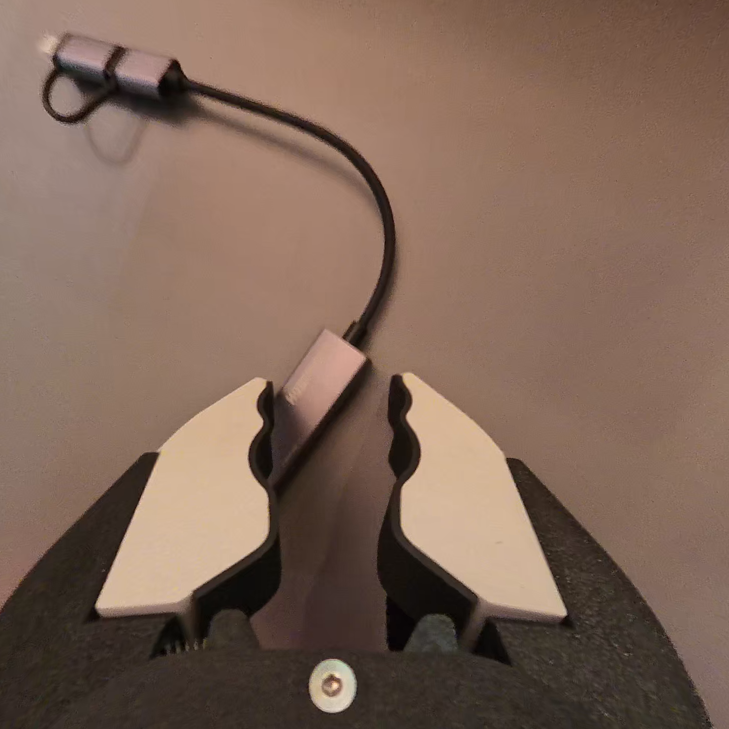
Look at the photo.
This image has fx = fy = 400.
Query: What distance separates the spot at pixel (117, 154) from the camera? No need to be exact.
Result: Roughly 6 inches from the viewpoint.
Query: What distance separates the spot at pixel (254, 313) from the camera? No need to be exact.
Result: Roughly 6 inches from the viewpoint.
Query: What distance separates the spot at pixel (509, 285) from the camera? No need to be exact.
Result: Roughly 6 inches from the viewpoint.
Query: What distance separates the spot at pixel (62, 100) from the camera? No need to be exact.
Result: Roughly 7 inches from the viewpoint.
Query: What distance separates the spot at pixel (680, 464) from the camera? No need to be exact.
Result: Roughly 5 inches from the viewpoint.
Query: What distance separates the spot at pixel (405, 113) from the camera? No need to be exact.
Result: Roughly 6 inches from the viewpoint.
